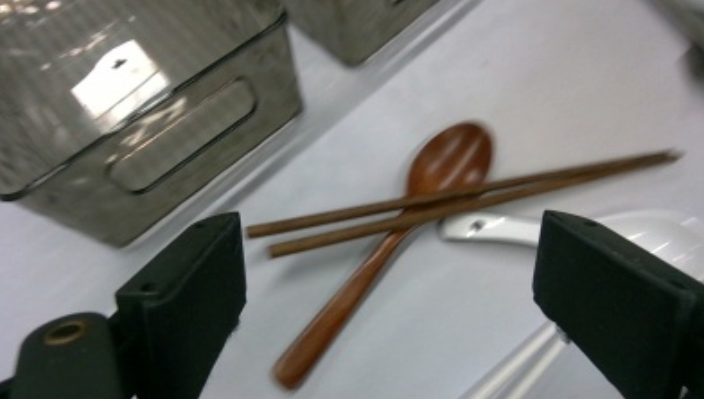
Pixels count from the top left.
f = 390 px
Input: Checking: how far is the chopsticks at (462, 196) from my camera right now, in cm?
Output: Depth: 22.0 cm.
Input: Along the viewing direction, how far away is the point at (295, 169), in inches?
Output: That's 9.8 in.
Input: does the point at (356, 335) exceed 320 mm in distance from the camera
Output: no
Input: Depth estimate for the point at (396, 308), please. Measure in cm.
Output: Roughly 21.0 cm.
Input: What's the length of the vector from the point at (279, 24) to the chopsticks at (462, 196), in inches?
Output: Roughly 5.2 in in a straight line.
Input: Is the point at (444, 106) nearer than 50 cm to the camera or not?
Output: yes
